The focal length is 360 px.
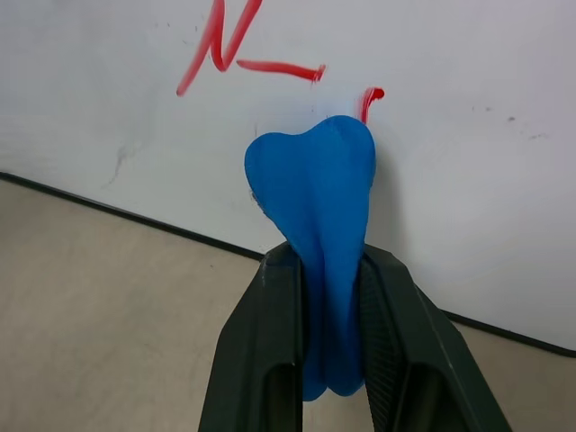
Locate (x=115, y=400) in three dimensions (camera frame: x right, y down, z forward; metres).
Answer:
(-0.060, 0.066, 0.125)

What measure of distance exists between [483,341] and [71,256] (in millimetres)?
170

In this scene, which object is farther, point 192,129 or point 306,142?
point 192,129

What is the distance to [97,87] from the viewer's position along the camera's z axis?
114 millimetres

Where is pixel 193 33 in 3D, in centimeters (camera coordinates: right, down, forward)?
(-2.5, -5.1, 9.9)

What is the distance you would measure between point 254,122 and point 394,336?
76mm

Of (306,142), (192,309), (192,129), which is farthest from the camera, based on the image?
(192,309)

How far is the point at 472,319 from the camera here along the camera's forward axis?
0.484 ft

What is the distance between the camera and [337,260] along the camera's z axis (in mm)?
83

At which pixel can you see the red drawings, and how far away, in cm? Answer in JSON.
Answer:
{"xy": [233, 49], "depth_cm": 9.9}

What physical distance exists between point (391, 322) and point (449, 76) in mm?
66

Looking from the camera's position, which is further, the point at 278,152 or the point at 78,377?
the point at 78,377

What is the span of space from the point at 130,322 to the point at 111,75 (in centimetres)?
8.9

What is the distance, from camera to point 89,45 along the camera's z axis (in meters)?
0.105

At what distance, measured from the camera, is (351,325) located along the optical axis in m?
0.083

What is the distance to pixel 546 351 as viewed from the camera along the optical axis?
145 millimetres

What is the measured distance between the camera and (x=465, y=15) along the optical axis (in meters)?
0.082

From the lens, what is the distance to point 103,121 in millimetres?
122
